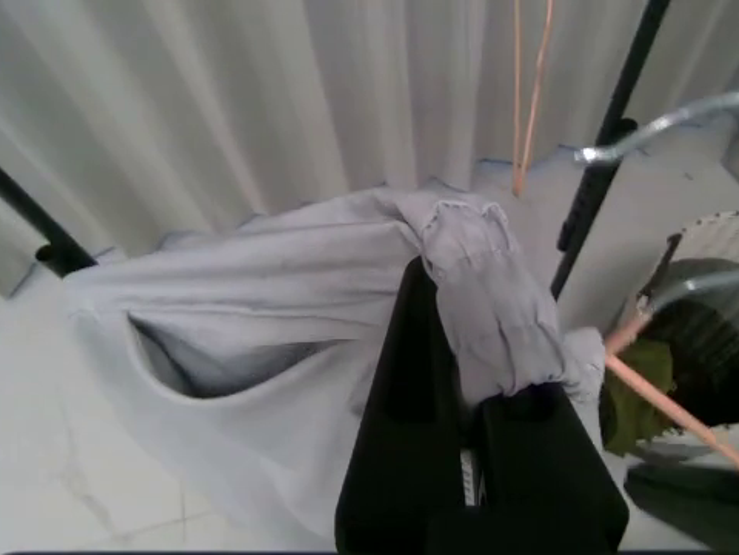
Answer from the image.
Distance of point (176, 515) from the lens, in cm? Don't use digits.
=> one hundred fifteen centimetres
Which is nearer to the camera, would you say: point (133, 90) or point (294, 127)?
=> point (133, 90)
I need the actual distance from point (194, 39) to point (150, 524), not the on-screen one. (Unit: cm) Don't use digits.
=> one hundred five centimetres
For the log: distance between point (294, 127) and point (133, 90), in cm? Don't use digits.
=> thirty-seven centimetres
